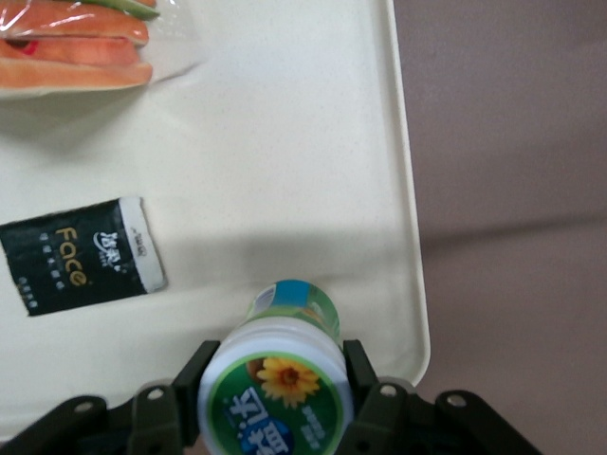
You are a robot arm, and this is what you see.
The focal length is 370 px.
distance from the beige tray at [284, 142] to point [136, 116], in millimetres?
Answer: Just about 86 mm.
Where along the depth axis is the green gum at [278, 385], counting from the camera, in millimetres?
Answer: It's 121 mm away.
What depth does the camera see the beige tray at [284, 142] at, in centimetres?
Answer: Depth: 20.4 cm.
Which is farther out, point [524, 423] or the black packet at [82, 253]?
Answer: It would be point [524, 423].
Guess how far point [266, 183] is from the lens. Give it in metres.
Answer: Roughly 0.208 m.
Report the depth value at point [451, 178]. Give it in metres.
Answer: Somewhere near 0.204 m.
